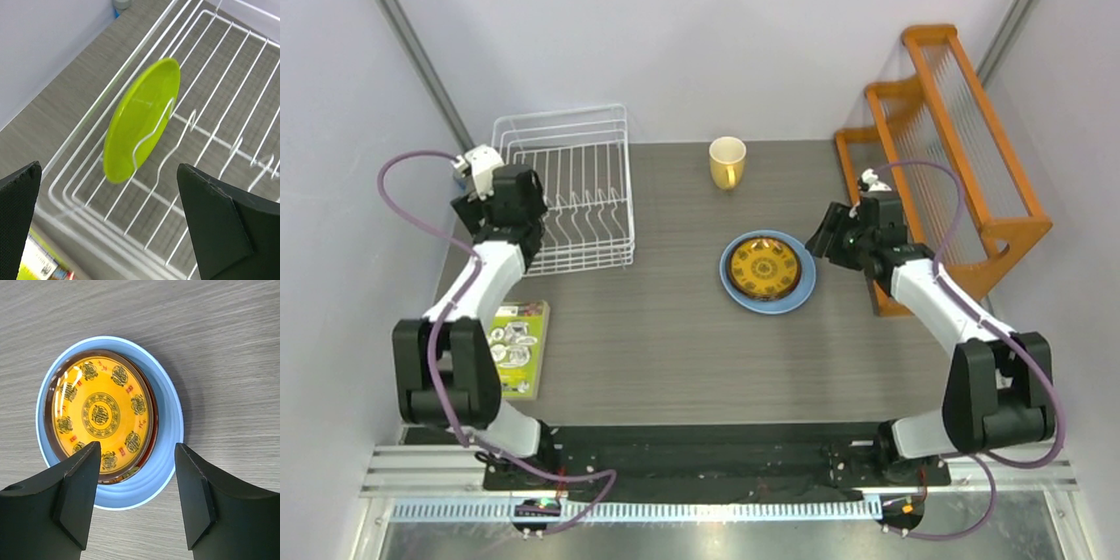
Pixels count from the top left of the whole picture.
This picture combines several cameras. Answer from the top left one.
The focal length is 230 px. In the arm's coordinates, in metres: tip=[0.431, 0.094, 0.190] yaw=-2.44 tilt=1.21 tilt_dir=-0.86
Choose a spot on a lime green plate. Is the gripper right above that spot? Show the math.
Lime green plate: at (142, 119)
Spot straight below the gripper: (114, 195)
Error right in the image ≈ 0.031 m
Error up in the image ≈ 0.074 m
Image right, in the arm's axes = (cos(yaw), sin(yaw)) = (cos(-2.44), sin(-2.44)) = (-0.764, -0.645)
Image up, in the arm's axes = (-sin(yaw), cos(yaw)) = (0.645, -0.764)
Move = error right · image right + error up · image up = 0.031 · (-0.764, -0.645) + 0.074 · (0.645, -0.764) = (0.024, -0.077) m
Goal = tip + move = (0.431, 0.094) + (0.024, -0.077) = (0.455, 0.017) m
Length of the move = √(0.024² + (-0.077)²) = 0.081 m
Lined up (within 0.02 m)? 0.081 ≥ 0.02, so no
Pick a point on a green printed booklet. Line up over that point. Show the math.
Green printed booklet: at (43, 265)
Spot straight below the gripper: (114, 195)
Error right in the image ≈ -0.082 m
Error up in the image ≈ -0.083 m
Image right, in the arm's axes = (cos(yaw), sin(yaw)) = (cos(-2.44), sin(-2.44)) = (-0.764, -0.645)
Image up, in the arm's axes = (-sin(yaw), cos(yaw)) = (0.645, -0.764)
Move = error right · image right + error up · image up = -0.082 · (-0.764, -0.645) + (-0.083) · (0.645, -0.764) = (0.009, 0.116) m
Goal = tip + move = (0.431, 0.094) + (0.009, 0.116) = (0.440, 0.210) m
Length of the move = √(0.009² + 0.116²) = 0.116 m
Lined up to begin with (within 0.02 m)? 0.116 ≥ 0.02, so no
